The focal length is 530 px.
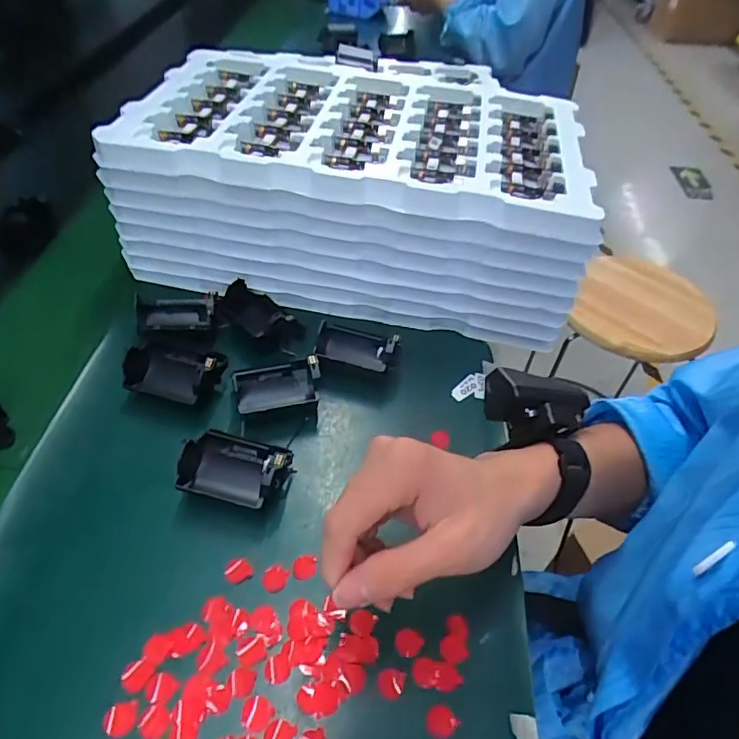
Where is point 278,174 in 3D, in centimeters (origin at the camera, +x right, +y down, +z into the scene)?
(-7.5, -16.1, 43.5)

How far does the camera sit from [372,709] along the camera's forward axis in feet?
0.996

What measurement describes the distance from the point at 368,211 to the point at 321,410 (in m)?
0.171

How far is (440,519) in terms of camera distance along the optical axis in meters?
0.263

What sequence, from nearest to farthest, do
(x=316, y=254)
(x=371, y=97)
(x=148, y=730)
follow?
(x=148, y=730) → (x=316, y=254) → (x=371, y=97)

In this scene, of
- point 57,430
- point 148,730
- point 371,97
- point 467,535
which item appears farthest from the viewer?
point 371,97

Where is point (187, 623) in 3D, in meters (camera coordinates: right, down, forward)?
(-0.114, 0.159, 0.330)

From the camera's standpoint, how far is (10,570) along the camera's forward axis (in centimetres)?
33.9

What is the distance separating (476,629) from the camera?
33.6 cm

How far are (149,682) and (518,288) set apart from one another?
397 mm

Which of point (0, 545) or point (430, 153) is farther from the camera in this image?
point (430, 153)

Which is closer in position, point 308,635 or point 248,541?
point 308,635

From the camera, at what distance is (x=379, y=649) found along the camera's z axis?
32.3cm

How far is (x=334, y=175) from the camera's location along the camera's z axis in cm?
43.0

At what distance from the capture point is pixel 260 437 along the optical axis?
42.9 cm

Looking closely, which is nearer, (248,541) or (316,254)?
(248,541)

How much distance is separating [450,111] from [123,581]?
0.516 meters

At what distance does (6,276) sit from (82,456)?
0.314 metres

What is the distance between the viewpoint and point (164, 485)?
387 mm

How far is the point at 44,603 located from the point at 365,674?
0.208 m

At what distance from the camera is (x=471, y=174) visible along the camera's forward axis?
1.464ft

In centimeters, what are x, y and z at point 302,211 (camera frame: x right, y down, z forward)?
(-5.7, -13.5, 45.0)

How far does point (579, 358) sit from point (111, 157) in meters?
1.192
